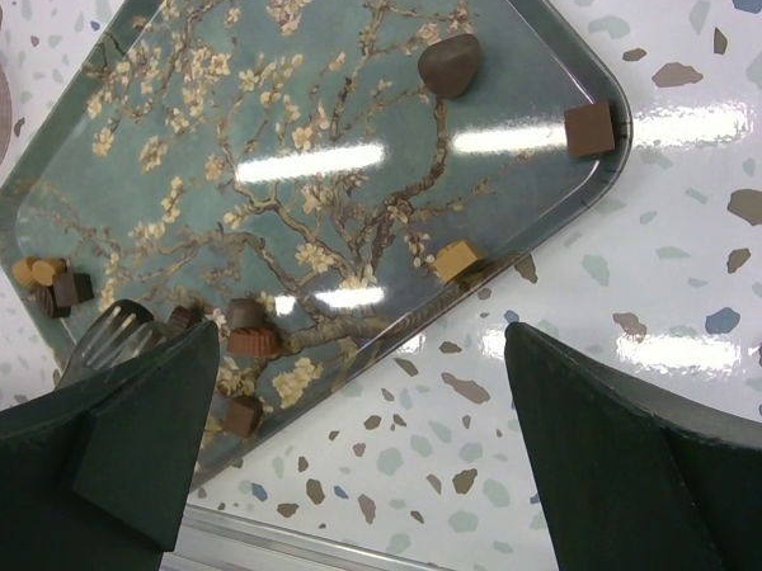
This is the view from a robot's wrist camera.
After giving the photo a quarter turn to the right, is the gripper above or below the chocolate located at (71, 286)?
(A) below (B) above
A

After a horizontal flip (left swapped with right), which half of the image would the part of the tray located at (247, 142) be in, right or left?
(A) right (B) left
A

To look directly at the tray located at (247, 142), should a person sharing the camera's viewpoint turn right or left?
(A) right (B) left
B

